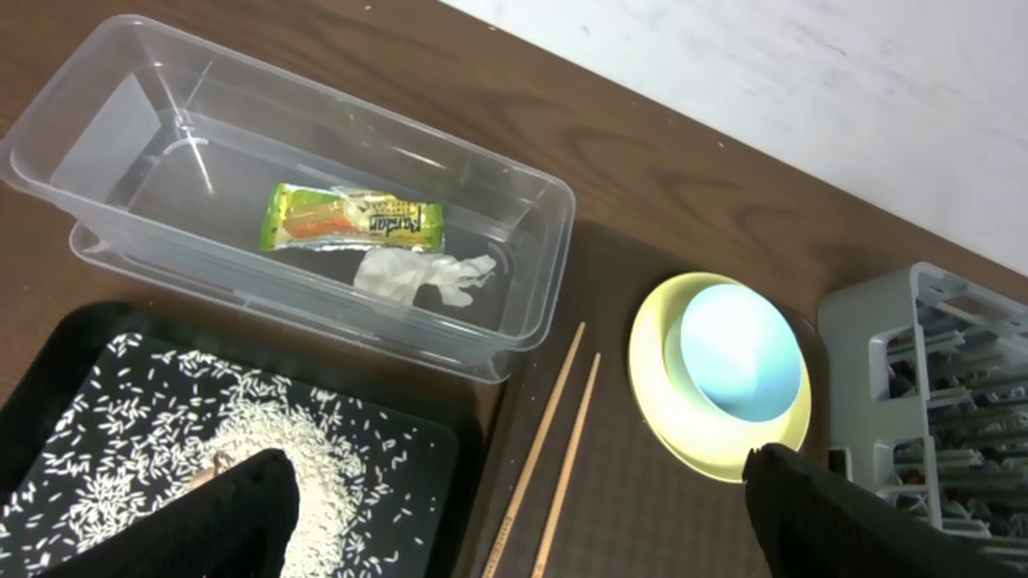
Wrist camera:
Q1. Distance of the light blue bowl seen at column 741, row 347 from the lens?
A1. Somewhere near 477 mm.

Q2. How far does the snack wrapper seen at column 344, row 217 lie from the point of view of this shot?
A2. I'd say 409 mm.

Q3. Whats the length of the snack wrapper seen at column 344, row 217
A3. Roughly 131 mm at its longest.

